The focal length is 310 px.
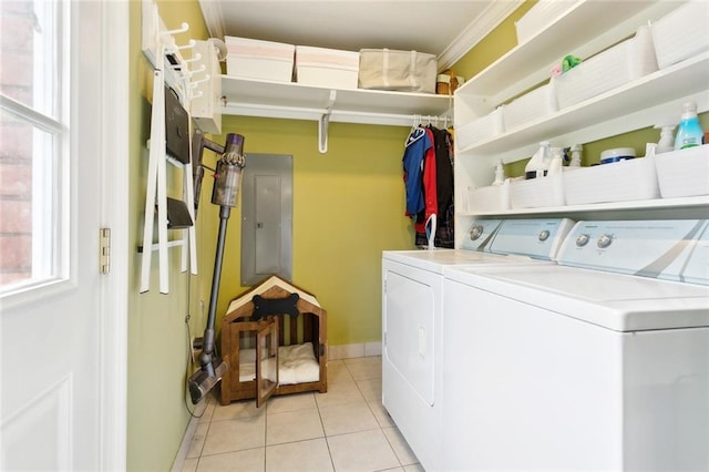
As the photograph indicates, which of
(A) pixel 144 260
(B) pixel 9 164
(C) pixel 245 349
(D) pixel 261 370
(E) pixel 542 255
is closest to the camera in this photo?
(B) pixel 9 164

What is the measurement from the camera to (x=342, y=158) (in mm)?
2672

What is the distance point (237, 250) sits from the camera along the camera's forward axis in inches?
99.0

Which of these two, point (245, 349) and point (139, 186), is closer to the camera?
point (139, 186)

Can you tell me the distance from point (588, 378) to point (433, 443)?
869 millimetres

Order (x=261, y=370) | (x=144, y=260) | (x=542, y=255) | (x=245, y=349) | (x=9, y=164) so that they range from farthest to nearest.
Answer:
(x=245, y=349), (x=261, y=370), (x=542, y=255), (x=144, y=260), (x=9, y=164)

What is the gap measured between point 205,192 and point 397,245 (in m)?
1.59

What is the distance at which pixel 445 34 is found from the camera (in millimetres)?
2301

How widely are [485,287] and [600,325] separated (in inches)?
14.5

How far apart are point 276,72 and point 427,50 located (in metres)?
1.24

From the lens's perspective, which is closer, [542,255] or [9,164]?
[9,164]

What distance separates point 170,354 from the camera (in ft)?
4.38

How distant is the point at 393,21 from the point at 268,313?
212 centimetres

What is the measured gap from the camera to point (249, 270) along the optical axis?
2541 mm

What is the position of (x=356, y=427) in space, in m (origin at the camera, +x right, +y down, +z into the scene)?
(0.01, 1.07, 1.76)

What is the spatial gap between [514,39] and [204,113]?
1.86 m

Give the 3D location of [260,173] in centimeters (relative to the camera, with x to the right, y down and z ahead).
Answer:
(-76, -51, 254)

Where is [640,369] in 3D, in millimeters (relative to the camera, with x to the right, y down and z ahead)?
(556, 259, 609)

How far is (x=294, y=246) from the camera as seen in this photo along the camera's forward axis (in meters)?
2.62

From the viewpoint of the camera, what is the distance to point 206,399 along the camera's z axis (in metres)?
2.01

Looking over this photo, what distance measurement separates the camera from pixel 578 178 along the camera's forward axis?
124 centimetres

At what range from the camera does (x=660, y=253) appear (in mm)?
973

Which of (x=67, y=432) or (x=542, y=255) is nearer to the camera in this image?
(x=67, y=432)
